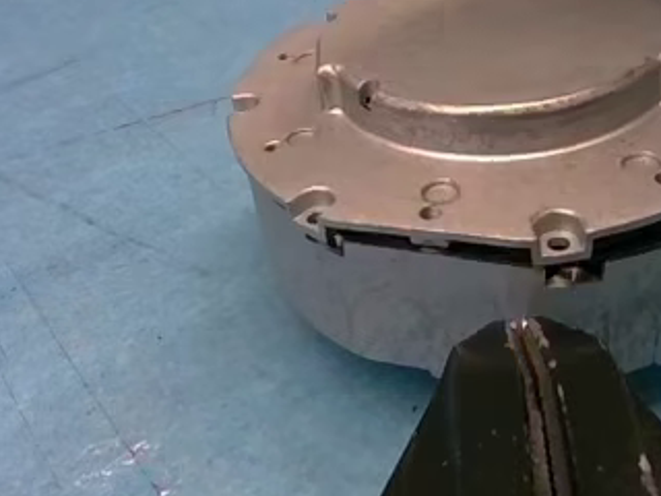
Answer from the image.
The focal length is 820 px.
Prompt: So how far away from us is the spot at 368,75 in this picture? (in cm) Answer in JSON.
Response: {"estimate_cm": 12.2}

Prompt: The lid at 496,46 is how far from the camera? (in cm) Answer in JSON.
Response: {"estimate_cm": 12.2}

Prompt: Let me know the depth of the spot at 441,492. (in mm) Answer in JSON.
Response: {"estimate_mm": 69}

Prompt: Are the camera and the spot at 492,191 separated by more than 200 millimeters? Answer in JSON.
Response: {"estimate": false}

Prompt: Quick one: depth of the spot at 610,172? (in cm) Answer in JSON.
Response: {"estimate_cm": 10.4}

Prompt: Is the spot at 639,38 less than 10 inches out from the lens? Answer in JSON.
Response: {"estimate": true}

